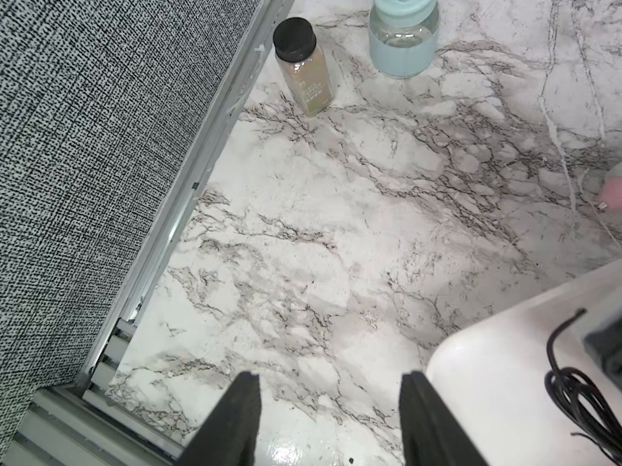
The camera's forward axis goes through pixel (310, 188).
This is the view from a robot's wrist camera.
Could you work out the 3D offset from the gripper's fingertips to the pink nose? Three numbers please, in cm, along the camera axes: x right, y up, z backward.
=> (27.8, 5.3, -21.8)
